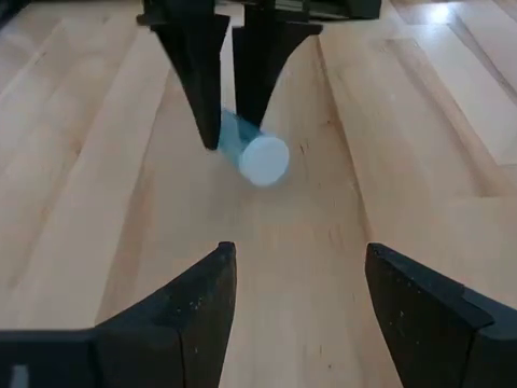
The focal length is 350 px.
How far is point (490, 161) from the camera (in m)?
0.23
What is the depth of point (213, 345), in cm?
7.8
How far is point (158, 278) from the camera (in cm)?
17.7
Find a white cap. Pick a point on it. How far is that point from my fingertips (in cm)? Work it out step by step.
Where the fingertips would meet: at (307, 254), depth ≈ 10.9 cm
White cap: at (265, 157), depth ≈ 18.0 cm
Forward = object depth − fingertip depth = 18.0 − 10.9 = 7.1 cm
Right of the fingertips ≈ -1.5 cm
Down from the fingertips ≈ -3.7 cm
Straight-line distance = √(forward² + right² + down²) = √(7.1² + (-1.5)² + (-3.7)²) = 8.1 cm
